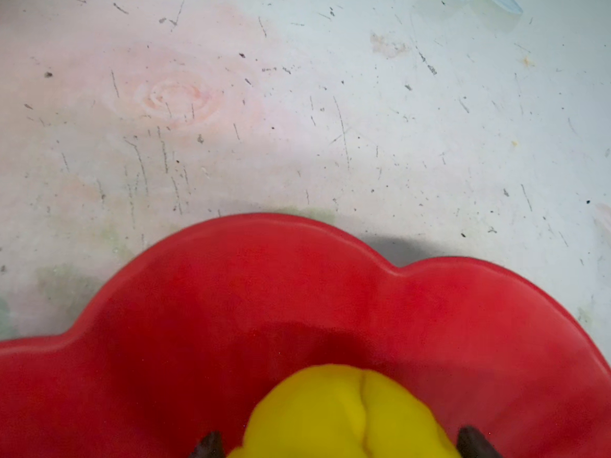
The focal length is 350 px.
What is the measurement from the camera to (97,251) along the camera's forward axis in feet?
0.481

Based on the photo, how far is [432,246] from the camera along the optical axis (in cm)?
17.9

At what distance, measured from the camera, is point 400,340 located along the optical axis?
118 millimetres

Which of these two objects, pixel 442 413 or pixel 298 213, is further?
pixel 298 213

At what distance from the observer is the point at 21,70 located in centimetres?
18.1

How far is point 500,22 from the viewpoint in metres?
0.309

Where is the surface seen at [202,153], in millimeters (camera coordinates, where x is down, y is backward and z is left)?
(-34, -178, 49)

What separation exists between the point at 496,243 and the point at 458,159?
2.18 inches

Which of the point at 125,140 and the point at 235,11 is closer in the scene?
the point at 125,140

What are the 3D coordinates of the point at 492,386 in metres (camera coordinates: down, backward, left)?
(0.053, -0.118, -0.067)

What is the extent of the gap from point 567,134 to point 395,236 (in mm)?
184

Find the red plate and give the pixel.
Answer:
[44, 406]

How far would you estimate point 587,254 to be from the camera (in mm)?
199

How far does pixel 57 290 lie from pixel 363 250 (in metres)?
0.114

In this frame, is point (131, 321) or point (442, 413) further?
point (442, 413)

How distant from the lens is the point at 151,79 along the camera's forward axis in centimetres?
19.5

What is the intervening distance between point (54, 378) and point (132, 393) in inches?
0.77

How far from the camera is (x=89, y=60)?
0.193 meters
